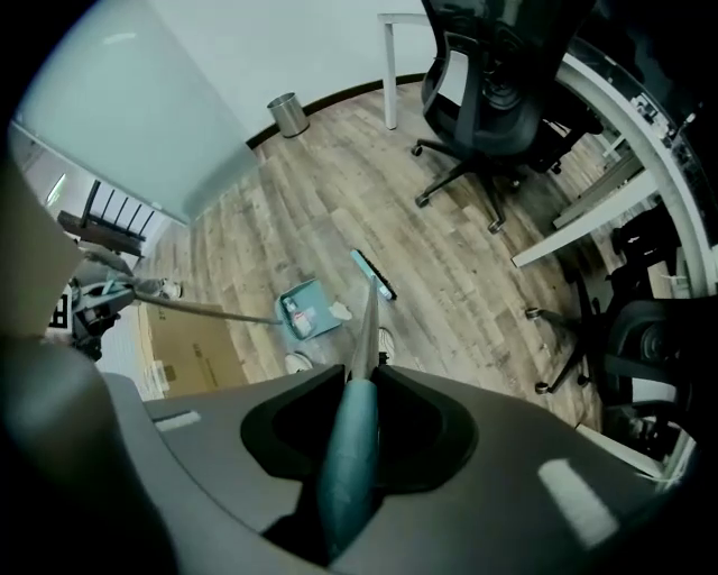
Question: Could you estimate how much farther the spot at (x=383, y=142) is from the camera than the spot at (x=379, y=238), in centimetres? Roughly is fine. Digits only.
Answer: 12

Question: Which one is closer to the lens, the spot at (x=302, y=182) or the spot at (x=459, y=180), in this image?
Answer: spot at (x=459, y=180)

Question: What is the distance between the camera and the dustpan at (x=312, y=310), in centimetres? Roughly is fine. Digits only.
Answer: 73

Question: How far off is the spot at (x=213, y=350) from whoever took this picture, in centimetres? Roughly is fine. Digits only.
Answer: 62

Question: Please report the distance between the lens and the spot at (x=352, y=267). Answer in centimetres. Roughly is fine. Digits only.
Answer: 75

